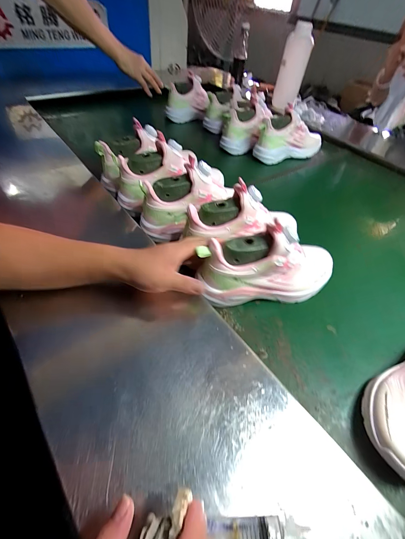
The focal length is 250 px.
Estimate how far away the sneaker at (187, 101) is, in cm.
92.9
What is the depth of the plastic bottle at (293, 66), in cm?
94.9
